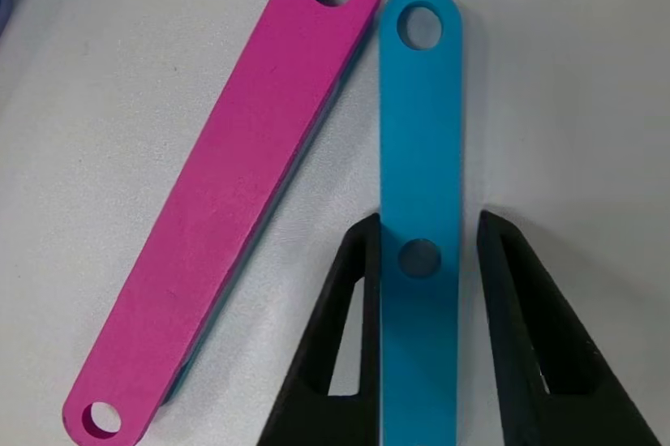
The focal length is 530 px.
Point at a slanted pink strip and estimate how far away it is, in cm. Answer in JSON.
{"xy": [222, 212], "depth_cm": 11.7}
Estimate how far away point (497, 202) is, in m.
0.124
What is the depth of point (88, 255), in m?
0.129
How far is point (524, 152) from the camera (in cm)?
12.2
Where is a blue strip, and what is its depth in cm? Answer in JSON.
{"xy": [421, 139], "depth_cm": 11.7}
